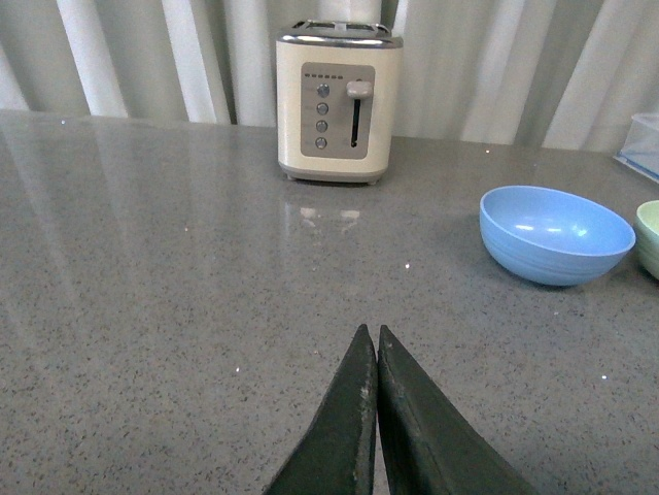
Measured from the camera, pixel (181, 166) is 0.594 m away.
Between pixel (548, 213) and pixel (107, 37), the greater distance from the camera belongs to pixel (107, 37).
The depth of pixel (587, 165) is 0.689 m.
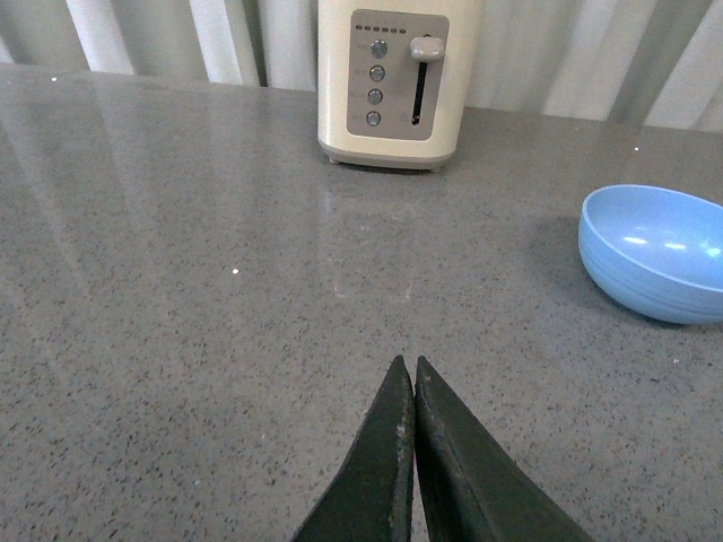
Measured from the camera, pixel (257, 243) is 0.396 m away.
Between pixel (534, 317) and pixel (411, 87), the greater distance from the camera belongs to pixel (411, 87).
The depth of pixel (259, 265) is 0.368 m.
